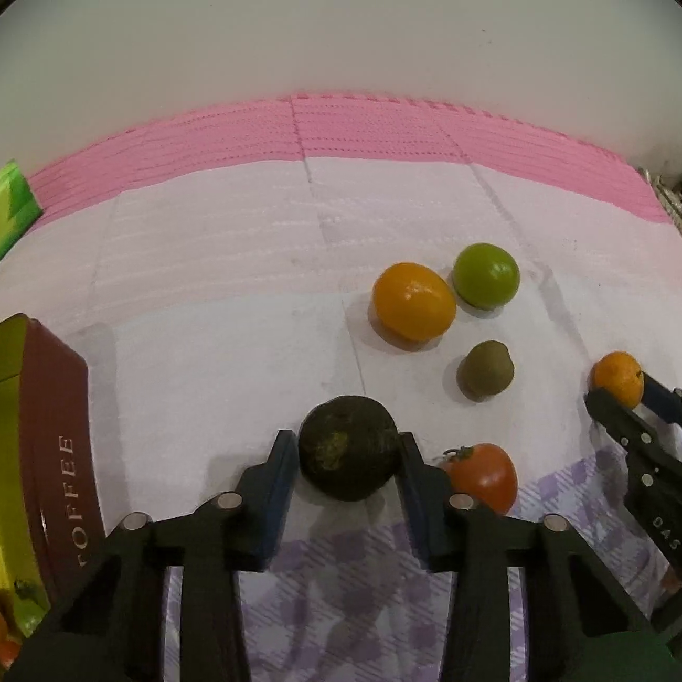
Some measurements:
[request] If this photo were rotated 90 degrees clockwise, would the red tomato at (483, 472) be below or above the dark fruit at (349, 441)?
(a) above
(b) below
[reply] b
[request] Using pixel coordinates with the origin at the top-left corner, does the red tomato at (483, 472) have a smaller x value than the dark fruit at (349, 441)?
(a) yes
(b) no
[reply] b
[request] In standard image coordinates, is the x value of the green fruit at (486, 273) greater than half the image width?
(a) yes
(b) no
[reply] a
